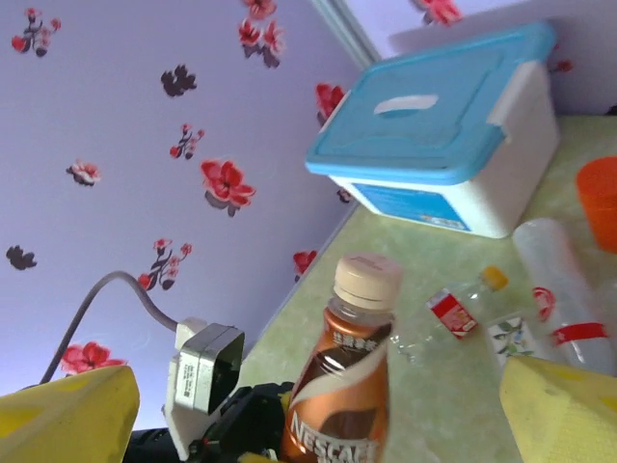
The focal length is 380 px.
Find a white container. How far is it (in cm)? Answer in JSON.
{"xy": [442, 139], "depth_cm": 44.3}
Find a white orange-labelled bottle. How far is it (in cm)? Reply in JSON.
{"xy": [337, 422], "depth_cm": 18.9}
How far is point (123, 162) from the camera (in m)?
0.61
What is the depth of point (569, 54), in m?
0.50
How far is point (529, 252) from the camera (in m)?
0.43
